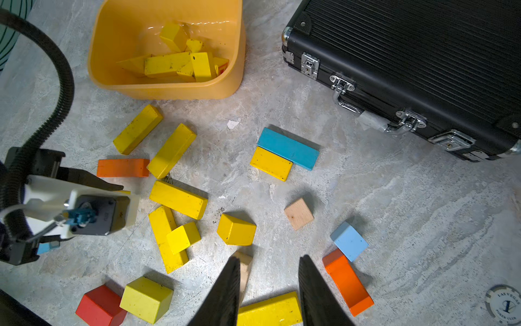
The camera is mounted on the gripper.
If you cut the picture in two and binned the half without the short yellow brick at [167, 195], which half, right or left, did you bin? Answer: right
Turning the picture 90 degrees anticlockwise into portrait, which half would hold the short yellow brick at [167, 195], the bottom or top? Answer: bottom
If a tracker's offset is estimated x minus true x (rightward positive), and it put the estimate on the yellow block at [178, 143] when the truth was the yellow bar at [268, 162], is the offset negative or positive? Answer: negative
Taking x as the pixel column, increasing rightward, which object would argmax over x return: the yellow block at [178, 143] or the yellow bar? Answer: the yellow bar
